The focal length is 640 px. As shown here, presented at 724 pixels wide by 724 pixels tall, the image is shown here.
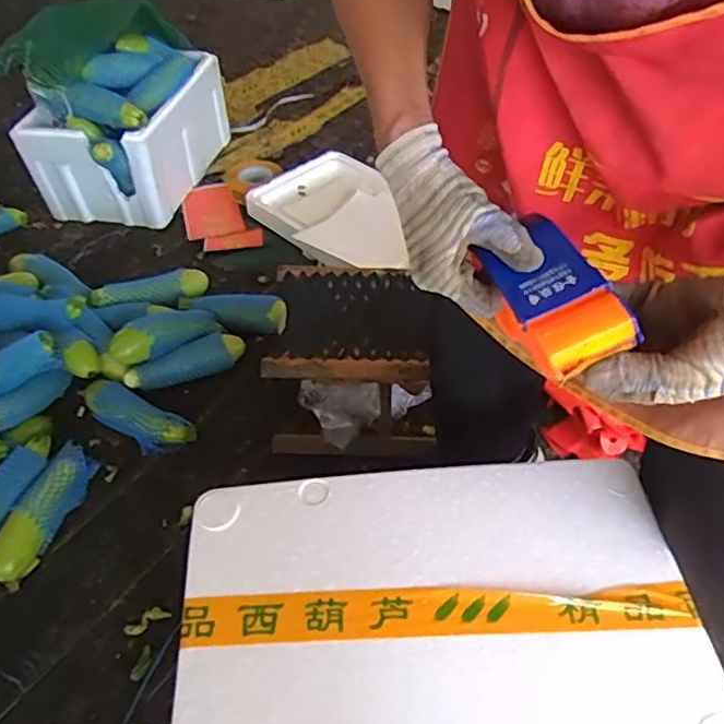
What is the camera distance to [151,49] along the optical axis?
56.32 inches

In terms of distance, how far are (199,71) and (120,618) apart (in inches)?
47.86

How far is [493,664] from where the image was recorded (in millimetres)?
552

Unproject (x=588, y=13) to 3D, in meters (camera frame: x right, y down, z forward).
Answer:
(0.102, -0.157, 0.284)

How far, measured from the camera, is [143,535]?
3.258 ft

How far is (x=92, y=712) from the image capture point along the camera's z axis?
0.843m

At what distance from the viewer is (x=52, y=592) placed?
36.73 inches

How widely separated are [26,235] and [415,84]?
130.5cm

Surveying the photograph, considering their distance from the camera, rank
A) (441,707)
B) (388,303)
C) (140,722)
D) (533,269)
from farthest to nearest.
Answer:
(388,303)
(140,722)
(441,707)
(533,269)

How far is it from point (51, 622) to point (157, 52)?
1182 millimetres

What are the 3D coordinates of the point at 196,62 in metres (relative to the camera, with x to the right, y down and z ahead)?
(-0.391, -0.705, 1.507)

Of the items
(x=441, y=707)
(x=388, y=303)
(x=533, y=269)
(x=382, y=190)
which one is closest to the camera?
(x=533, y=269)

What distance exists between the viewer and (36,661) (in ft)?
2.877

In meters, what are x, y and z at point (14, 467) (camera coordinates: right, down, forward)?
(-0.536, 0.163, 1.010)

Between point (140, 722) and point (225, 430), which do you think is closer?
point (140, 722)

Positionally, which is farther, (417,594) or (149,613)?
(149,613)

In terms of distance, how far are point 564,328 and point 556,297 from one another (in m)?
0.025

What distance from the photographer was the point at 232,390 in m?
1.177

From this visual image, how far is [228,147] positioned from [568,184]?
1314mm

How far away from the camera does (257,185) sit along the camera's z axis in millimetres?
1495

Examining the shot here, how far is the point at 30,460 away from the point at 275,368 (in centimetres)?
43.3

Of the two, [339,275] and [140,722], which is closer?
[140,722]

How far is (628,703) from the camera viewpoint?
54.1 cm
